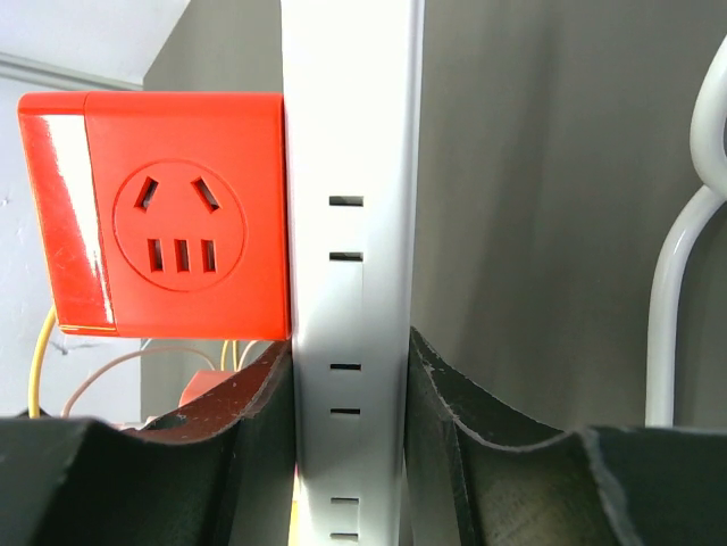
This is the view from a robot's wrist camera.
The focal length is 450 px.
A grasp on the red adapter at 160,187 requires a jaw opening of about 60 mm.
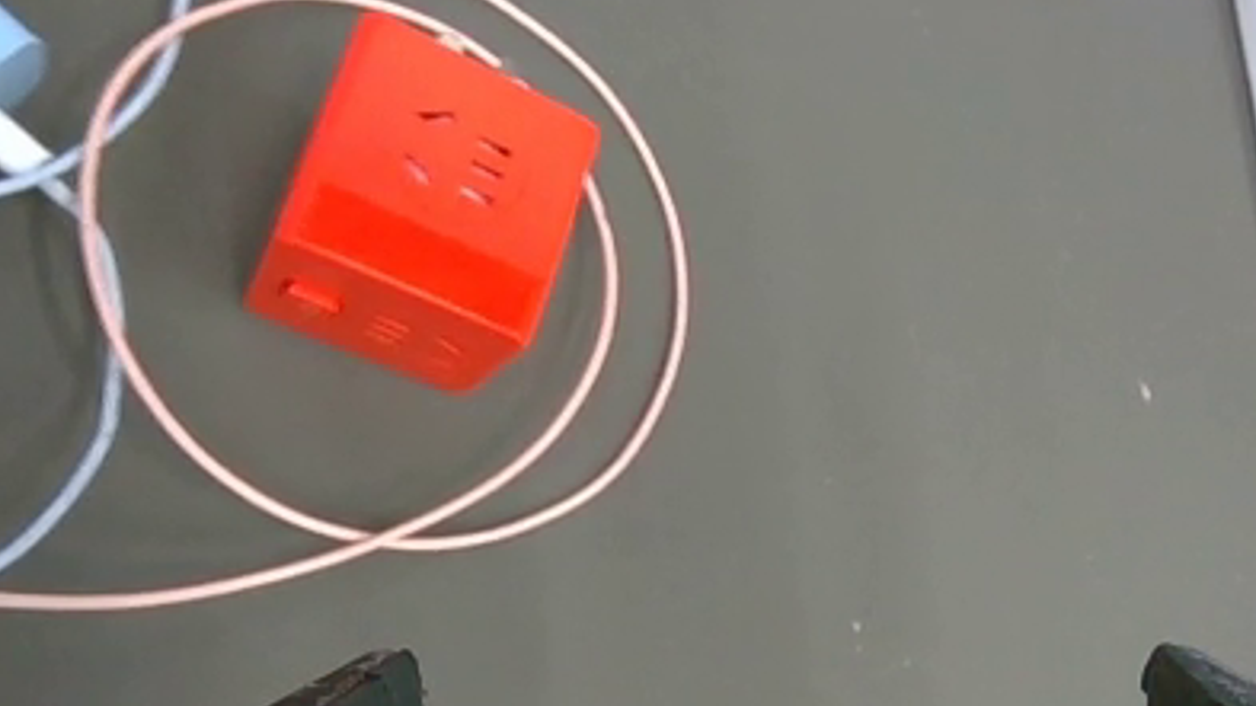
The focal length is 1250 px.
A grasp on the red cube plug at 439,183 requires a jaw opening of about 59 mm.
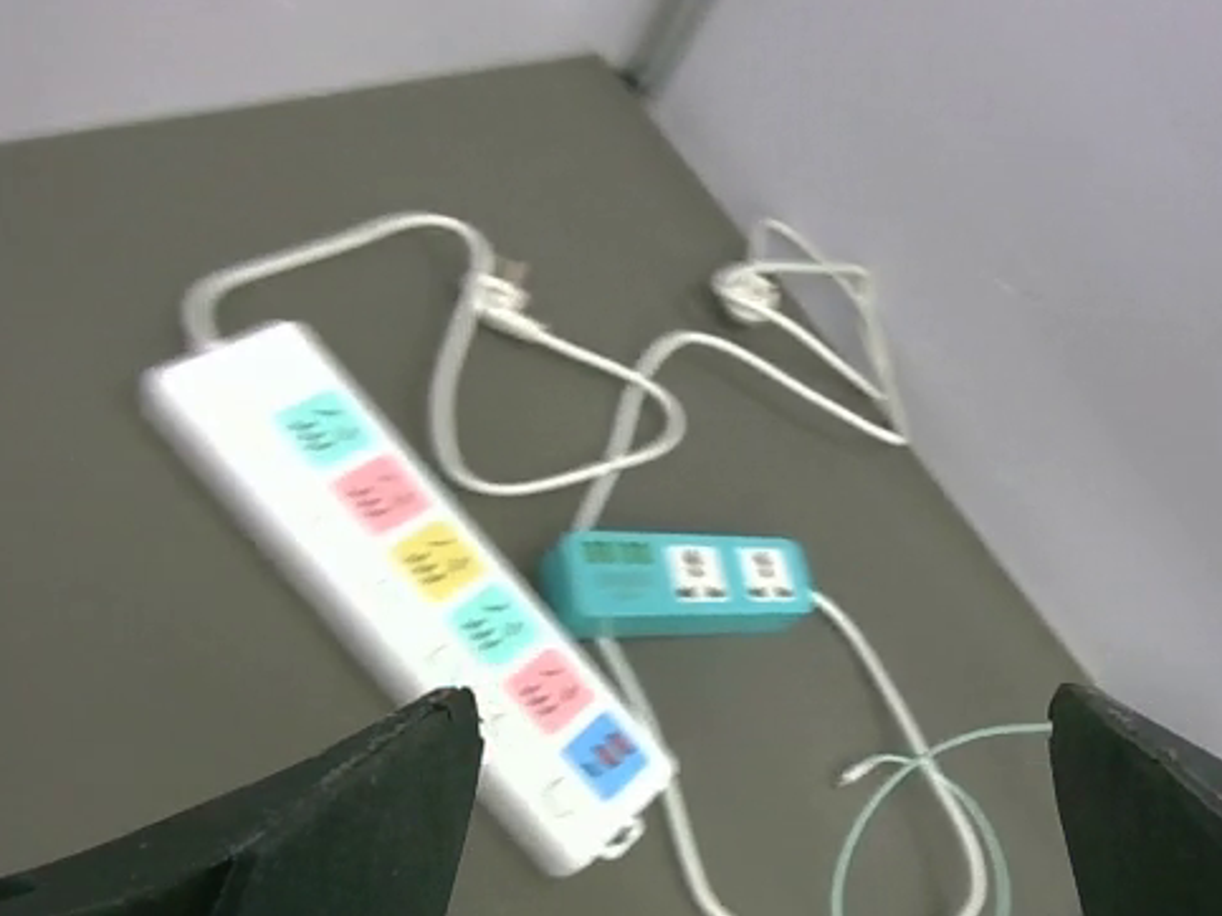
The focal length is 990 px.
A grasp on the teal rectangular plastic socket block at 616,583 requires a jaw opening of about 55 mm.
